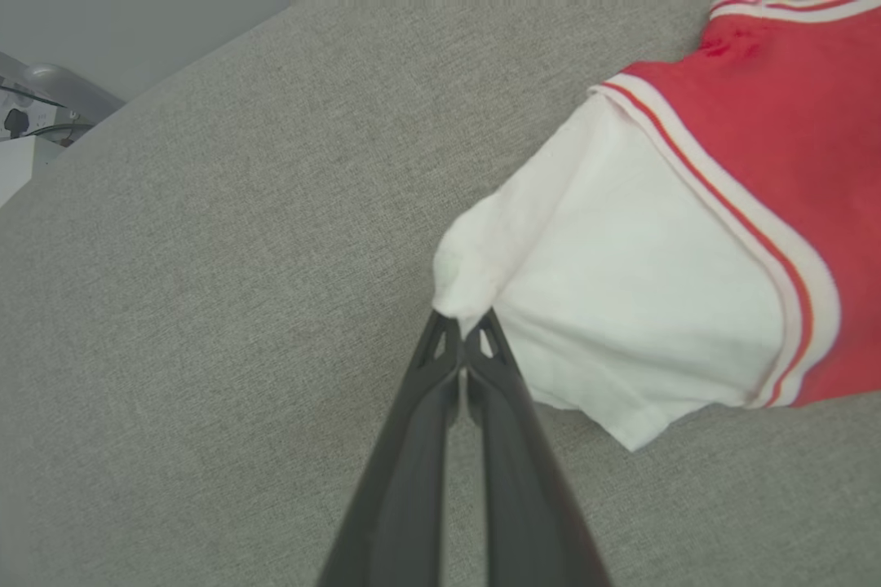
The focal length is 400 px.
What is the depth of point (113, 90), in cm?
41.3
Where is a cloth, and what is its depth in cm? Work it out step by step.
Position in the image: (805, 121)
Edges: (702, 42), (702, 404)
Apparent size = 404 - 42 = 362 px
True size ≈ 14.7 cm
Distance = focal length * true size / apparent size = 400 * 14.7 / 362 = 16.2 cm
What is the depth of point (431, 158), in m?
0.175
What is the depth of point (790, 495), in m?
0.149
